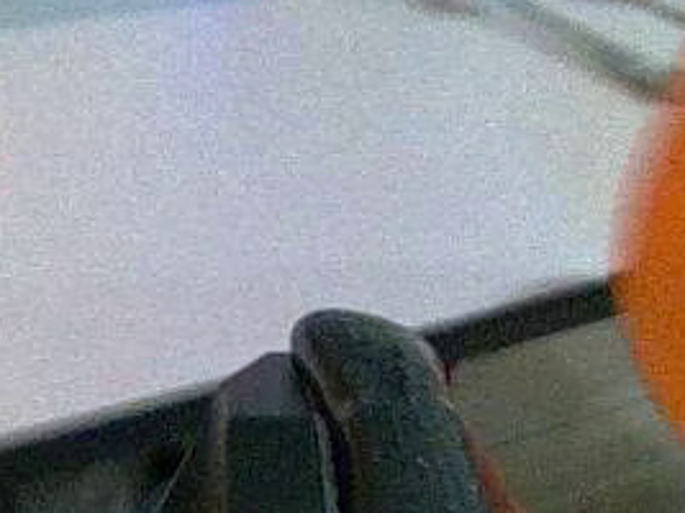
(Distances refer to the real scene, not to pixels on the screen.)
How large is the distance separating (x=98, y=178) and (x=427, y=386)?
269 millimetres

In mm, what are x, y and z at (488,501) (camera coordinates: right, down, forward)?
(10, 16, 71)

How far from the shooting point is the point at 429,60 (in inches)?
17.20

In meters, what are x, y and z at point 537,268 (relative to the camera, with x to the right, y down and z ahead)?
(0.054, 0.003, 0.302)

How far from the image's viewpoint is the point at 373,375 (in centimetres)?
8.1

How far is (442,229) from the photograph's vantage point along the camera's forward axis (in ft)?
1.04

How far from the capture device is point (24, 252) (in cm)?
29.3

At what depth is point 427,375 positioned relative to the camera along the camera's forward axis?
0.273ft

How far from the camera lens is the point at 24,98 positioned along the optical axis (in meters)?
0.39

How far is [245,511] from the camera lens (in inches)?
2.66

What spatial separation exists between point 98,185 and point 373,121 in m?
0.11

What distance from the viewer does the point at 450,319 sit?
0.914ft

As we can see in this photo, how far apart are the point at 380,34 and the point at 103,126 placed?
147mm

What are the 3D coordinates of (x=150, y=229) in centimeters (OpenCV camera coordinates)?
(-5.8, -0.8, 30.7)

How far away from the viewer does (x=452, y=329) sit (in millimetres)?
277
